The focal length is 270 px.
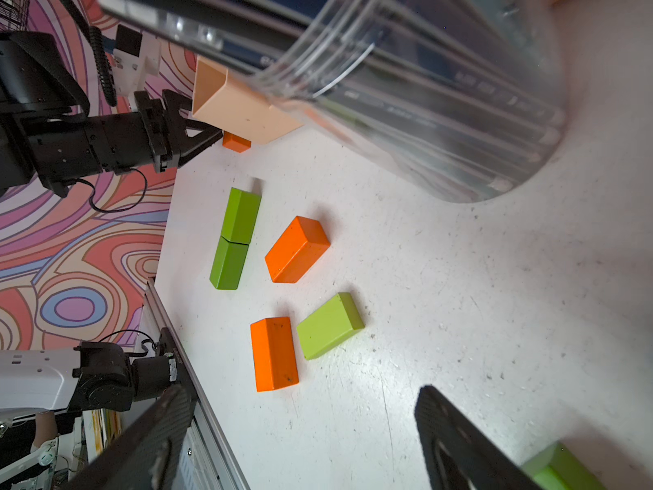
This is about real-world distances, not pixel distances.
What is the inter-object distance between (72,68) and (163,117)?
403 millimetres

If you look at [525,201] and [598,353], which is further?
[525,201]

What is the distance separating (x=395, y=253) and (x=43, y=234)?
0.71 meters

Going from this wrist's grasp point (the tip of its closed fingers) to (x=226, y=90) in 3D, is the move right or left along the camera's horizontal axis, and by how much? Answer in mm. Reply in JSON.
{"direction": "left", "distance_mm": 83}

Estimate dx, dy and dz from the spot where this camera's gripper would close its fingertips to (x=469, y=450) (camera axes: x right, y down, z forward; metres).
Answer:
(0.042, -0.004, -0.025)

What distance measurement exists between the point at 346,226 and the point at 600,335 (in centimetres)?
16.2

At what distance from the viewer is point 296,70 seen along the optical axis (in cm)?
7.3

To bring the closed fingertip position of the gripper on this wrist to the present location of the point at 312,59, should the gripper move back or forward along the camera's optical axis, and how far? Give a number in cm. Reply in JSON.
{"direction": "back", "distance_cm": 2.5}

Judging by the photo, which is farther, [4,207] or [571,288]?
[4,207]

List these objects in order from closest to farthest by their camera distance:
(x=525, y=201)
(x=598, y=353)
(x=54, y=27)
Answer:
(x=598, y=353)
(x=525, y=201)
(x=54, y=27)

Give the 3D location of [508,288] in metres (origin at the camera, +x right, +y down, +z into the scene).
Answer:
(0.099, 0.022, 0.159)

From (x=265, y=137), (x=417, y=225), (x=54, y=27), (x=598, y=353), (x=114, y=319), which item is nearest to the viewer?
(x=598, y=353)

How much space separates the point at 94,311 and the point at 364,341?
0.72 m

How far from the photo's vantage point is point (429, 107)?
0.10m

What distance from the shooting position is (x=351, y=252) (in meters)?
0.24

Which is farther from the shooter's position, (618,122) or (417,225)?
(417,225)

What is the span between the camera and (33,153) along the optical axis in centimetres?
25.1

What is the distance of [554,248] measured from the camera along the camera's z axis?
0.487ft

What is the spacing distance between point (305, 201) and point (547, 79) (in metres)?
0.20

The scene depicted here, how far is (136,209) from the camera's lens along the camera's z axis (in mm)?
613

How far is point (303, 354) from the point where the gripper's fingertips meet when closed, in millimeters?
176

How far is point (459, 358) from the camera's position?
0.563 ft

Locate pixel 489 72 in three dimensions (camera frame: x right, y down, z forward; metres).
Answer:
(0.056, -0.056, 0.100)

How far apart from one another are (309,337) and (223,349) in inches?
7.59

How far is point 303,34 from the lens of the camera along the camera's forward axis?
0.06 metres

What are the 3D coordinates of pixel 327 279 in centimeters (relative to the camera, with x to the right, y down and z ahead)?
(-0.1, 3.0, 25.2)

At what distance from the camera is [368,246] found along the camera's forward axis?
0.23m
